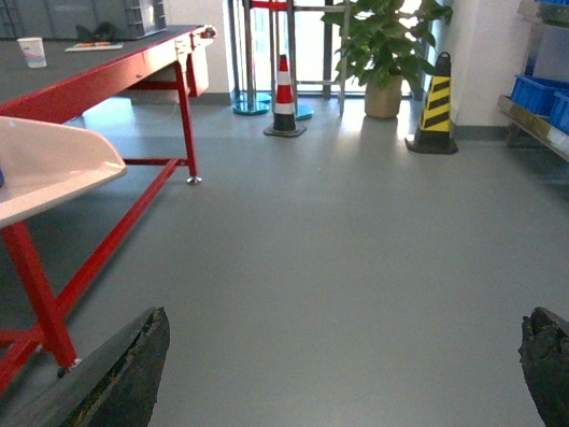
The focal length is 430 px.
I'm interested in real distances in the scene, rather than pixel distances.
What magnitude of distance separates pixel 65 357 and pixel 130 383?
4.474 feet

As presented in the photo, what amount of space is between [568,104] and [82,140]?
7.723 ft

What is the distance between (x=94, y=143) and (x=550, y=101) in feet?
8.32

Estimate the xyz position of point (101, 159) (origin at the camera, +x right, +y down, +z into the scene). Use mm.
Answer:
(-143, -42, 344)

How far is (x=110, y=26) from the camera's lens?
6.335 feet

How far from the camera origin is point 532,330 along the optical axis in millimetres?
91

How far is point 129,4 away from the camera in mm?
1936

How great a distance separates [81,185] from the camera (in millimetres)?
315

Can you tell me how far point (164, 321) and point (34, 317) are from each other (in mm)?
1687

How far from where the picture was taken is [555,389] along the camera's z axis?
0.08 m

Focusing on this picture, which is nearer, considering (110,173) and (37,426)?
(37,426)

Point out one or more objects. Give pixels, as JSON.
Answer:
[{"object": "floor", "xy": [327, 250]}]

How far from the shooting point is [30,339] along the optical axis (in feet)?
4.01

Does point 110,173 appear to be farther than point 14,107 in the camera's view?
No

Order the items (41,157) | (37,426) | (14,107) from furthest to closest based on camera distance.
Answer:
(14,107), (41,157), (37,426)

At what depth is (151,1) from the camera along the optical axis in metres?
2.10

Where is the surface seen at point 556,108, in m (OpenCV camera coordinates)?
(1.385, -0.538, 2.148)

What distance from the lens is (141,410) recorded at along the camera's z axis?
0.09 m
